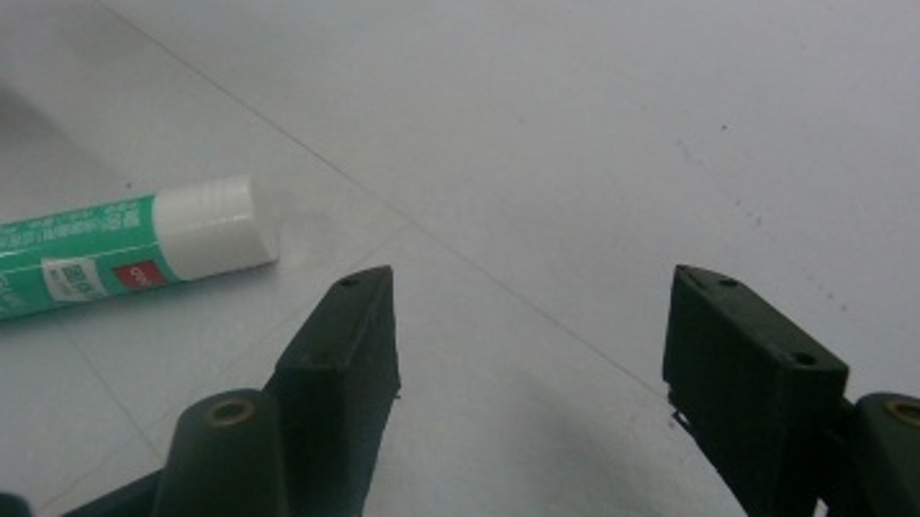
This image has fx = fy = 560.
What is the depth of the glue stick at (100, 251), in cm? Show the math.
Actual span ≈ 2.5 cm
Opposite edges: (91, 205), (109, 296)
Span in pixels = √((109 - 91)² + (296 - 205)²) = 93 px
Depth = focal length × actual span / span in pixels = 560 × 2.5 / 93 = 15.1 cm
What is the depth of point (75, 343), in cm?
15.5
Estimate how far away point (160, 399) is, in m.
0.144
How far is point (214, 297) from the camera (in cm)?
16.3
